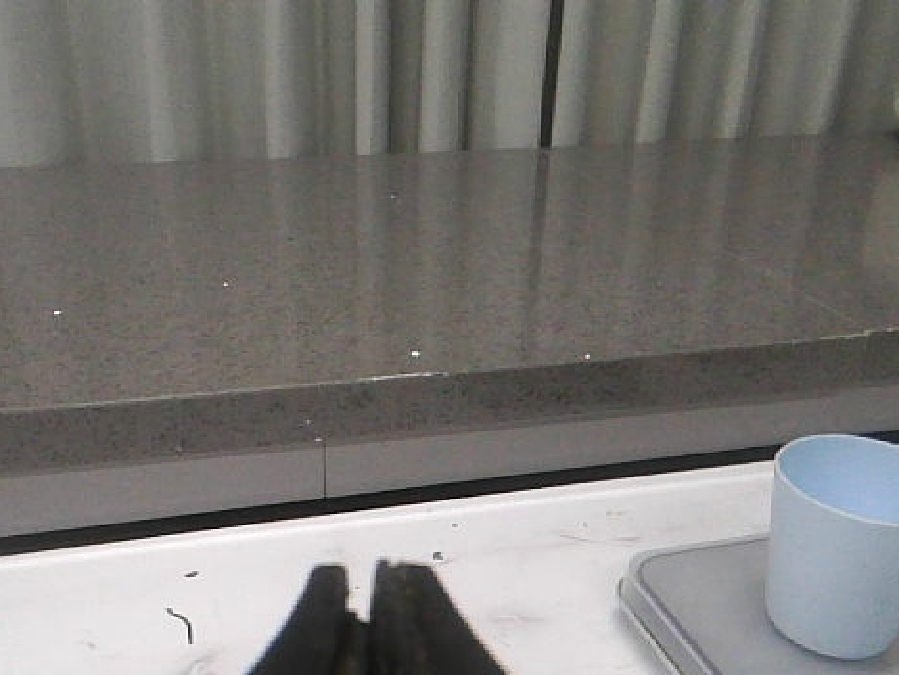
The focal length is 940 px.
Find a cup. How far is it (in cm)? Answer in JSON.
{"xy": [855, 541], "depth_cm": 39.6}
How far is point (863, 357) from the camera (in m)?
0.65
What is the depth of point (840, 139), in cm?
123.5
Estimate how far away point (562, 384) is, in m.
0.60
